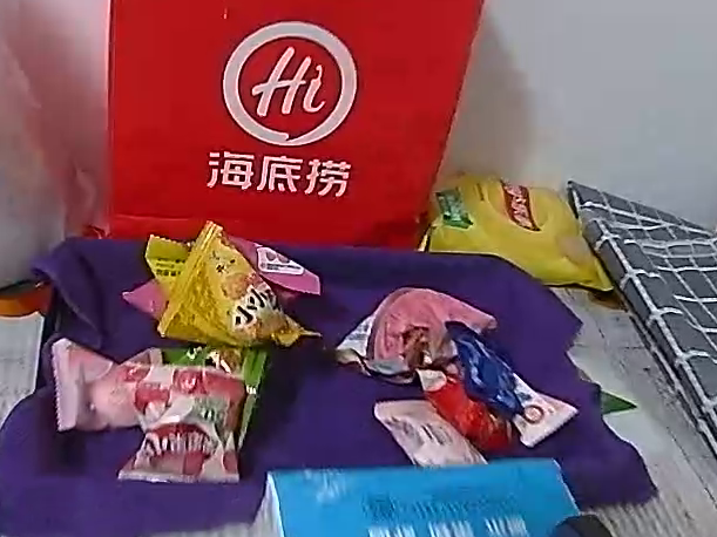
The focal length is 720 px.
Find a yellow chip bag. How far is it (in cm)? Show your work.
Position in the image: (220, 298)
Edges: (188, 341), (261, 277)
Size in pixels = sqrt((261 - 188)^2 + (341 - 277)^2) = 97 px
Actual size ≈ 5.5 cm
Distance from the camera = focal length * actual size / size in pixels = 720 * 5.5 / 97 = 40.8 cm
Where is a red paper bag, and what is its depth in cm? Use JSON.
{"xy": [291, 34], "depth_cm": 41.6}
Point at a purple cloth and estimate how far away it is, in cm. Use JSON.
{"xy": [49, 483], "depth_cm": 33.0}
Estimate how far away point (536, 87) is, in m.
0.583
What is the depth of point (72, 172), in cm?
51.2
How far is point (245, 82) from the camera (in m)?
0.434
